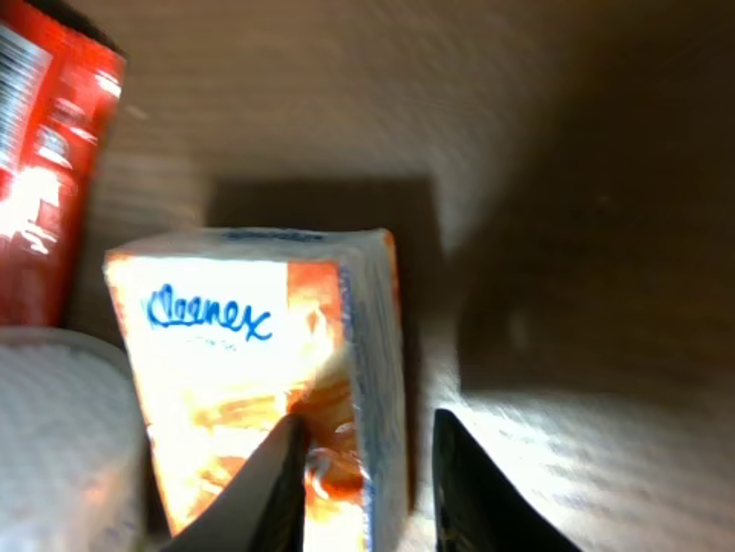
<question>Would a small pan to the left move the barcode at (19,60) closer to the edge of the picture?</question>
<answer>No.</answer>
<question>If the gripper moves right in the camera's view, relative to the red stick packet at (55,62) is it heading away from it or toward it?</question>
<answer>Away from it.</answer>
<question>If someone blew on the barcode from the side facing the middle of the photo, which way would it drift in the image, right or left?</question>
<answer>Left.</answer>
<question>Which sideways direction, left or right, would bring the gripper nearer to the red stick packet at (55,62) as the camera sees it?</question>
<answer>Left.</answer>
